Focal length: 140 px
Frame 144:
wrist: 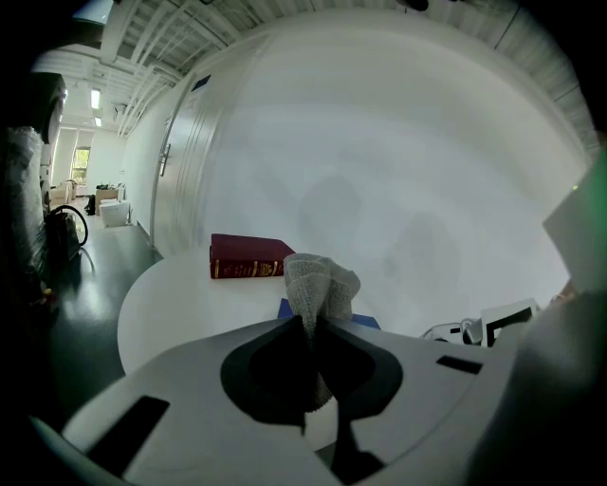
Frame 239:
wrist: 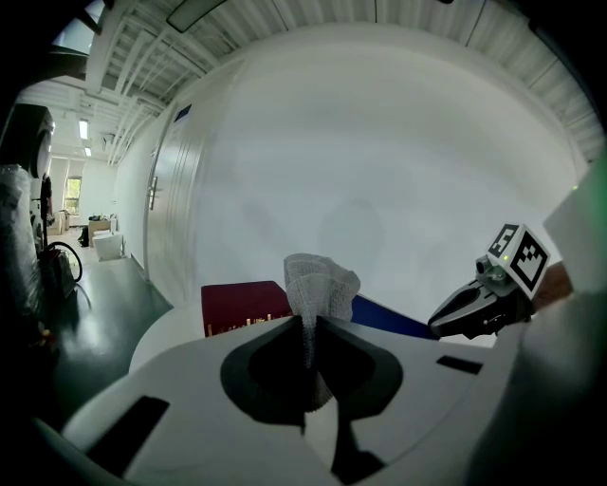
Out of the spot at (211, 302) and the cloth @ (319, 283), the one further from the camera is the spot at (211, 302).
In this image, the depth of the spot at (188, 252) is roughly 30.7 inches.
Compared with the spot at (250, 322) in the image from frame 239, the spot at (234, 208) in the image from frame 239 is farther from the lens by 14.4 inches.
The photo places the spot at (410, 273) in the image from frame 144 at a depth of 17.8 inches.
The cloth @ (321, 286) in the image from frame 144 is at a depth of 4.2 inches.
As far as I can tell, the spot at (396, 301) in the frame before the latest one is 18.9 inches from the camera.
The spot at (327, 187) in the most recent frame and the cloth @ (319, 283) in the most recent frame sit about 18.4 inches from each other.
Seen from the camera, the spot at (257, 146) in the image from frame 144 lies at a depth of 23.3 inches.
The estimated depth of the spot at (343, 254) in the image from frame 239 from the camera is 19.8 inches.
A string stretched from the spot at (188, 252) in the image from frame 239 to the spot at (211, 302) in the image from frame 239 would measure 29.6 inches.
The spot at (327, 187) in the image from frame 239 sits 19.8 inches from the camera.
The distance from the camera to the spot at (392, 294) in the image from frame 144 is 19.1 inches.
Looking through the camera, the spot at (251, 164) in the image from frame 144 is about 24.2 inches away.
